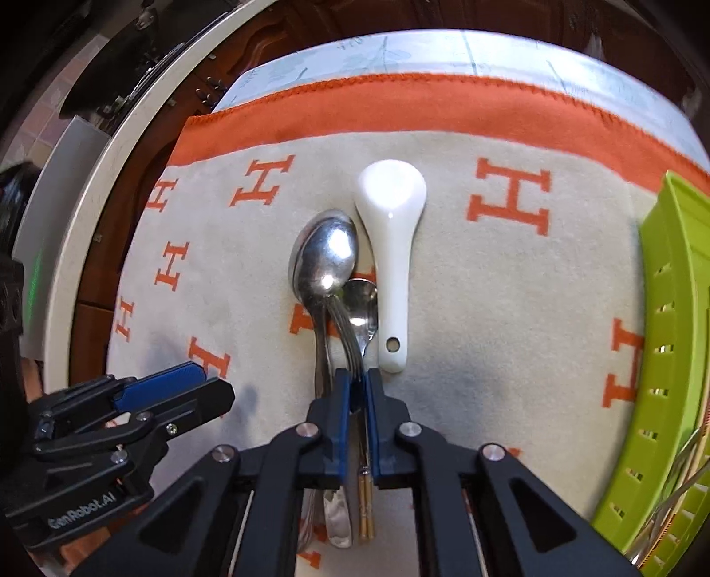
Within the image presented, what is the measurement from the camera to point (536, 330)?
0.103 metres

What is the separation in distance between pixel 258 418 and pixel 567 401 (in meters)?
0.163

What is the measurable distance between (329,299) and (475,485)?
0.101 meters

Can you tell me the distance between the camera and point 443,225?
0.418ft

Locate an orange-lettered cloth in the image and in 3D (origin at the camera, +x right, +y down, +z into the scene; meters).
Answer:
(510, 311), at (0.070, 0.003, 0.109)

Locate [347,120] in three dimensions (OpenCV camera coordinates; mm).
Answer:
(-6, -133, 164)

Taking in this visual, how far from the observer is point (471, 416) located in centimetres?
10.6

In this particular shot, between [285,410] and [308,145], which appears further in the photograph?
[308,145]

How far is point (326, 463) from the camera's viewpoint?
2.72 inches

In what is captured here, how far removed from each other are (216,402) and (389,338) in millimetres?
86

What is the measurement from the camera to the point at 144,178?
0.269 metres

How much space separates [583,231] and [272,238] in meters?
0.181

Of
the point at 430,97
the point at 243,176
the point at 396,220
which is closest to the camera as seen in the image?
the point at 396,220

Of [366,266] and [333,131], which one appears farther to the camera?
[333,131]

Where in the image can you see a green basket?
(665, 355)

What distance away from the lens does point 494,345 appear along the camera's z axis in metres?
0.109

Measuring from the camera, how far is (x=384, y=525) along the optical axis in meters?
0.105

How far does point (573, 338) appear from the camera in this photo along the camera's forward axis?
96mm

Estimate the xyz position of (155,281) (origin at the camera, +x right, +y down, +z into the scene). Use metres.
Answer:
(-0.187, -0.022, 0.204)
